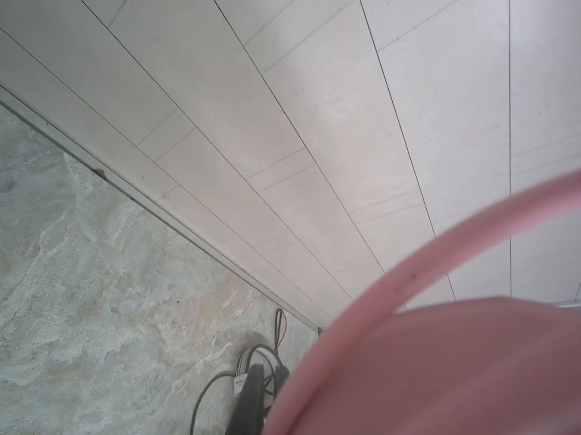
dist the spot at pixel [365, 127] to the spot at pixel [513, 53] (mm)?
Roughly 166 mm.
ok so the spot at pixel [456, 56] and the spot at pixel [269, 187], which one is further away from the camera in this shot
The spot at pixel [269, 187].
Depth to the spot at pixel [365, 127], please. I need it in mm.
Roughly 397 mm.
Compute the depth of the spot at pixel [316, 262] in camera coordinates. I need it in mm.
Roughly 678 mm.
